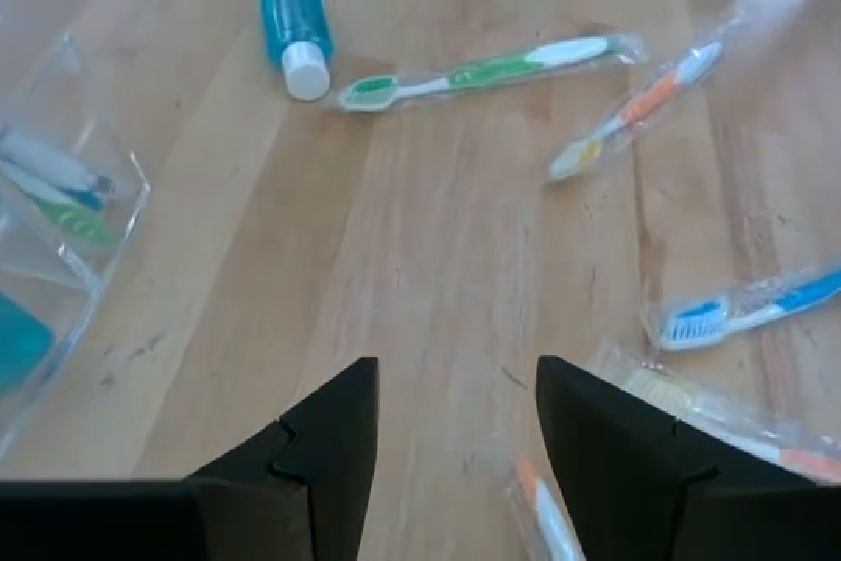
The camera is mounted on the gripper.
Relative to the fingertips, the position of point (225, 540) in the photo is lower.
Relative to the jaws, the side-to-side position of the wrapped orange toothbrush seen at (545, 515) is 3.7 centimetres to the right.
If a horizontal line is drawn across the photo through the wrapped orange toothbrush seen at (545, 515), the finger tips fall above it.
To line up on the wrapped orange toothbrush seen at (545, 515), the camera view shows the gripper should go down.
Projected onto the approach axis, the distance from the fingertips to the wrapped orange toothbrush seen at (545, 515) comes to 3.9 centimetres.
